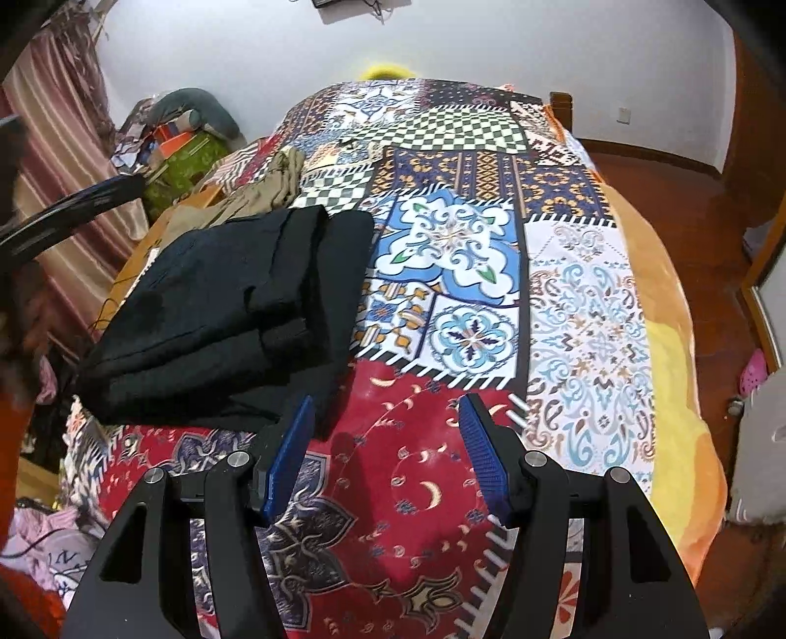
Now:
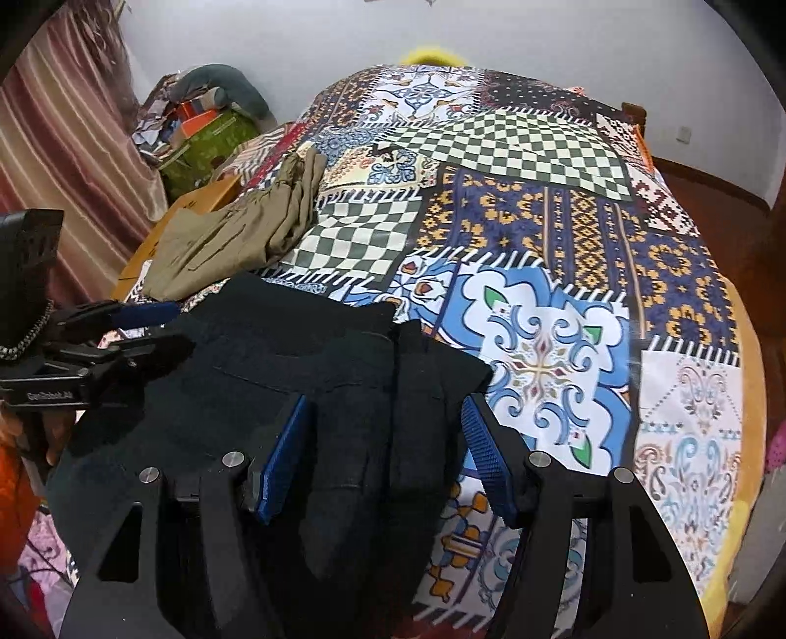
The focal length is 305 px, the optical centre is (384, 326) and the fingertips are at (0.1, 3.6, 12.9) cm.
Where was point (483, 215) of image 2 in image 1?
[412, 170]
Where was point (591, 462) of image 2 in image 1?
[495, 280]
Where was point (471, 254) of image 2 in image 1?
[405, 191]
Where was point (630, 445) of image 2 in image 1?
[524, 271]
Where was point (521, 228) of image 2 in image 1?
[440, 176]
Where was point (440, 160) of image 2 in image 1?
[385, 145]
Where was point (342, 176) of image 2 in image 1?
[318, 162]
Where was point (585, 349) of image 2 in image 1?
[478, 222]
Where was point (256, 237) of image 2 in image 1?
[260, 203]
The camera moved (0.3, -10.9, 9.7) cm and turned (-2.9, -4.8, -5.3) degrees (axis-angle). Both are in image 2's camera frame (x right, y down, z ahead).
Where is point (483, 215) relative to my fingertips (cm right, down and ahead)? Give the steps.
Same point in image 1: (412, 170)
Lens distortion: too large to triangulate
Depth by eye ≈ 20.7 cm
Right of the camera ≈ 7.4 cm
Down from the camera ≈ -8.3 cm
From the fingertips = (right, down, depth) - fingertips = (7.4, -8.3, 20.7) - (0.1, 3.6, 12.9) = (7.3, -11.9, 7.8) cm
Between the fingers? no
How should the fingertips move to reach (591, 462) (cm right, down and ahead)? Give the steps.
Same point in image 1: (495, 280)
Lens distortion: too large to triangulate
Depth by eye ≈ 11.7 cm
Right of the camera ≈ 10.6 cm
Down from the camera ≈ 6.9 cm
From the fingertips = (right, down, depth) - fingertips = (10.6, 6.9, 11.7) - (0.1, 3.6, 12.9) = (10.5, 3.3, -1.2) cm
Between the fingers? no
